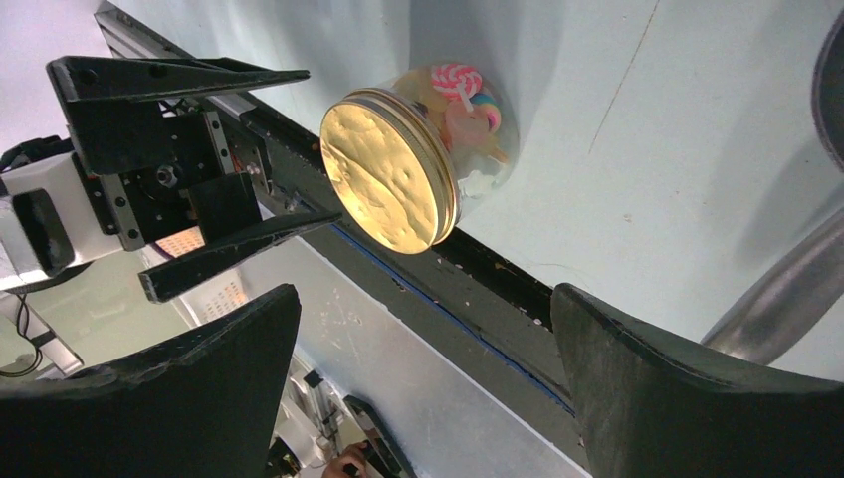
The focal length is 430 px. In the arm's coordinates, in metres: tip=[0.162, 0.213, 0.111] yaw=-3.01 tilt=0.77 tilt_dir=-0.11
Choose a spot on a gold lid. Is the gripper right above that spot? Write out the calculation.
Gold lid: pixel (385, 156)
Going straight down, the gripper lands at: (574, 171)
Error right in the picture ≈ -0.060 m
Error up in the picture ≈ 0.013 m
Picture right, in the arm's axes = (cos(yaw), sin(yaw)) = (cos(-3.01), sin(-3.01)) = (-0.991, -0.131)
Picture up, in the arm's axes = (-sin(yaw), cos(yaw)) = (0.131, -0.991)
Move = error right · picture right + error up · picture up = -0.060 · (-0.991, -0.131) + 0.013 · (0.131, -0.991) = (0.061, -0.005) m
New position = tip + move = (0.162, 0.213) + (0.061, -0.005) = (0.223, 0.208) m
Length of the move = √(0.061² + (-0.005)²) = 0.061 m
Lined up (within 0.02 m)? 0.061 ≥ 0.02, so no
